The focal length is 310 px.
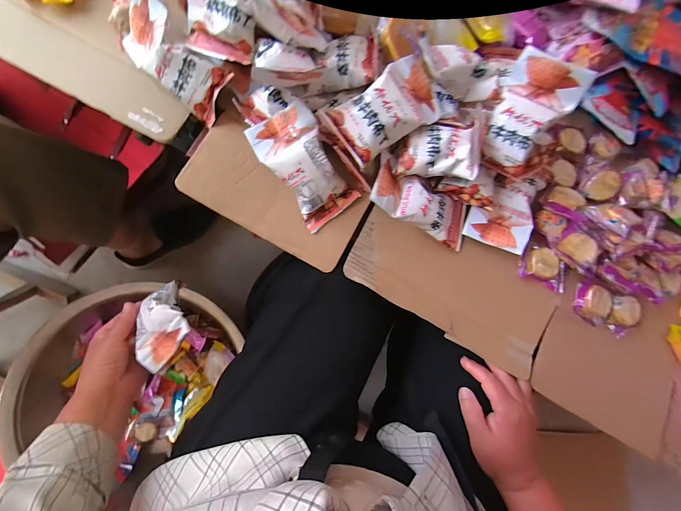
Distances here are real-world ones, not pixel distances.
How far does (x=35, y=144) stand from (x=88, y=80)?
0.10 m

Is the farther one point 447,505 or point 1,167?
point 1,167

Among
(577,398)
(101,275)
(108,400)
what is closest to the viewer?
(108,400)

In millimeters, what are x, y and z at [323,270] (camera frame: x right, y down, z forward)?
(-21, 18, 383)

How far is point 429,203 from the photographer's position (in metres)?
0.36

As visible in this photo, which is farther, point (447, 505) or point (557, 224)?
point (557, 224)

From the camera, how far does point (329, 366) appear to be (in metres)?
0.37

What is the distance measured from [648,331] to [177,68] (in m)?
0.73

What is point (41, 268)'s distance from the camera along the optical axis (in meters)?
0.74

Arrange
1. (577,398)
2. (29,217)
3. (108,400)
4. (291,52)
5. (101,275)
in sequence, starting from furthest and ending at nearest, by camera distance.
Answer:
(101,275) → (577,398) → (29,217) → (108,400) → (291,52)

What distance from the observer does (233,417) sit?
1.125ft

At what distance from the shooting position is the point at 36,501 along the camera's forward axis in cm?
28.3

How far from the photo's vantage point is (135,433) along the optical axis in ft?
2.23

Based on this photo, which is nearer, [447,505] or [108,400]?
[447,505]

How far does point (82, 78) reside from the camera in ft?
1.25

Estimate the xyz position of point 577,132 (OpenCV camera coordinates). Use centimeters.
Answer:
(33.7, -17.5, 43.8)

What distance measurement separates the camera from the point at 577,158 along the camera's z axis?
0.44 m

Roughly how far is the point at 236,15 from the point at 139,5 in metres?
0.12

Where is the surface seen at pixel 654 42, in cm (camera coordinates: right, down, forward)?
(40.5, -27.5, 39.7)

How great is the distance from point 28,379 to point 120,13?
2.220 ft

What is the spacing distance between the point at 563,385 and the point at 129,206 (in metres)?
0.90

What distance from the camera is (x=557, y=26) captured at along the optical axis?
434 millimetres

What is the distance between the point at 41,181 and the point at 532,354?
68.8cm
